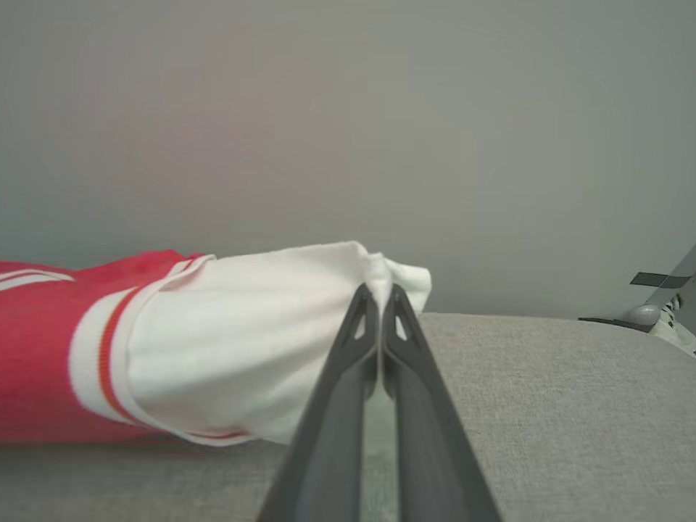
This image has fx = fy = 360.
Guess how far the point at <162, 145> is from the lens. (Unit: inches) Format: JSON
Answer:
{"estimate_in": 14.2}
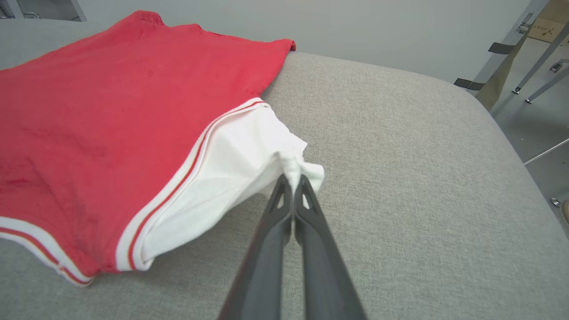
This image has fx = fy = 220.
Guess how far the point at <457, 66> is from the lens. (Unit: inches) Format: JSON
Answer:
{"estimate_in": 19.9}
